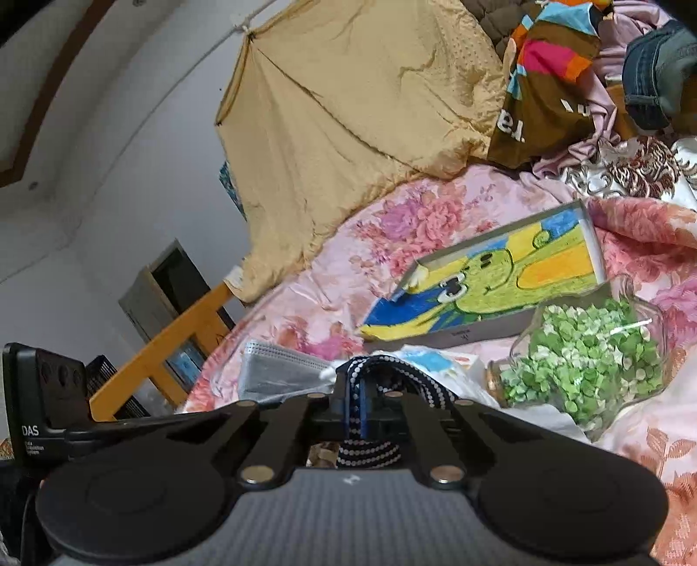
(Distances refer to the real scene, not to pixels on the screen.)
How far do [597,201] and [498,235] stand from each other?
0.654 feet

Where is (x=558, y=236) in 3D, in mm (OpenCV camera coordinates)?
(316, -101, 418)

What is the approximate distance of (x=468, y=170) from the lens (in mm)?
761

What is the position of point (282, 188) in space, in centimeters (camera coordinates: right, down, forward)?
(-27.6, -44.9, 120.2)

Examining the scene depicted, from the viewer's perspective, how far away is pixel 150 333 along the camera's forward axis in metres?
2.037

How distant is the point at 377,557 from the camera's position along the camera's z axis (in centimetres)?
3.6

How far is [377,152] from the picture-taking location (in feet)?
3.171

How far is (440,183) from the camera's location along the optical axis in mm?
808

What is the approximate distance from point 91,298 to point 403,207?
269.6 cm

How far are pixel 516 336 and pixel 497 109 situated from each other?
0.653m

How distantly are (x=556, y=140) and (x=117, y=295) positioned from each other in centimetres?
271.0

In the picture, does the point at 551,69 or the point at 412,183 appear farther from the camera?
the point at 412,183

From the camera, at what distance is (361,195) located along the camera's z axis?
0.923 meters

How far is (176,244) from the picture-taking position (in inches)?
65.33

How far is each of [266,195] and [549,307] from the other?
1.213 meters

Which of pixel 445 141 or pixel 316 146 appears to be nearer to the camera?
pixel 445 141

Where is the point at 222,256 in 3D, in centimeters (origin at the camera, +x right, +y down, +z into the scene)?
(-70.6, -24.9, 163.9)

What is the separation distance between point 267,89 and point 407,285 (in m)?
1.111

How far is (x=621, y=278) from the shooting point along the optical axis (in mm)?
205

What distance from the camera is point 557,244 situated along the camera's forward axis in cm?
40.7

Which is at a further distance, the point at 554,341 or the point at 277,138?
the point at 277,138

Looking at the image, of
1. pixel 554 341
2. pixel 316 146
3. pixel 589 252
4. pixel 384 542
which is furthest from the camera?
pixel 316 146

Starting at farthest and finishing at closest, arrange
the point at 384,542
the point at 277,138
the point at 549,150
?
the point at 277,138
the point at 549,150
the point at 384,542
